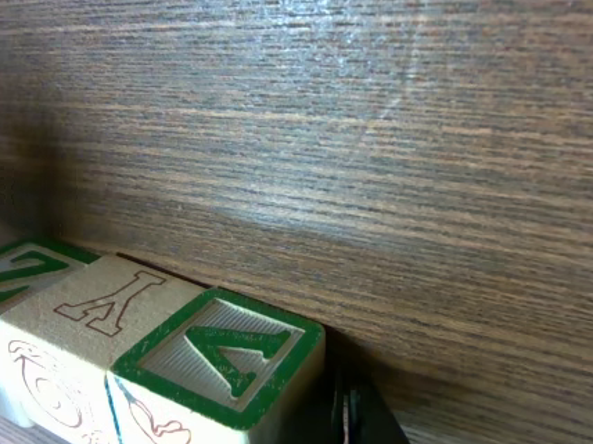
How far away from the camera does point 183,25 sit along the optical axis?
3.21 inches

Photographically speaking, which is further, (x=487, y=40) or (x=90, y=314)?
(x=90, y=314)

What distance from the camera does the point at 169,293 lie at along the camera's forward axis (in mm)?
103

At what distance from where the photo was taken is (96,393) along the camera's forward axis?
0.284 feet

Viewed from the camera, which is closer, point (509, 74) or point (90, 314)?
point (509, 74)

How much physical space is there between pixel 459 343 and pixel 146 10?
8.3cm

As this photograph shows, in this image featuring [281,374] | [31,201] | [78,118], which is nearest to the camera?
[281,374]

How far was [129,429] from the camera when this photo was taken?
0.086 m

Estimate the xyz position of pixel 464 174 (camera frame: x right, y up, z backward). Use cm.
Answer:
(2.6, 0.7, -6.7)

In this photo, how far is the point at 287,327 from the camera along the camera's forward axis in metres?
0.092

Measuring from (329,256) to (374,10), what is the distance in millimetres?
43

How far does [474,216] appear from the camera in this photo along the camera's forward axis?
0.068 meters

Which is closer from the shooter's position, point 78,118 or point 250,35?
point 250,35

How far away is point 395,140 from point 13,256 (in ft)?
0.332

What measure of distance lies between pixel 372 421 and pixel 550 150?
0.158 feet

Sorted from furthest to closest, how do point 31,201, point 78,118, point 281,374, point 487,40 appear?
point 31,201
point 78,118
point 281,374
point 487,40

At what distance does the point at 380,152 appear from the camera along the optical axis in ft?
0.237

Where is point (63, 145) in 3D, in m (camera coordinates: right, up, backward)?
(-0.054, 0.018, -0.111)

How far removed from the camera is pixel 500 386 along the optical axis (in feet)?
0.256

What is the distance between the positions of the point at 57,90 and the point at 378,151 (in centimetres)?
7.5

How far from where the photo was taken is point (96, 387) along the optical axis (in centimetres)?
8.6

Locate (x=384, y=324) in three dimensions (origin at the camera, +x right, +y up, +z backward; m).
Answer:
(0.017, -0.020, -0.086)
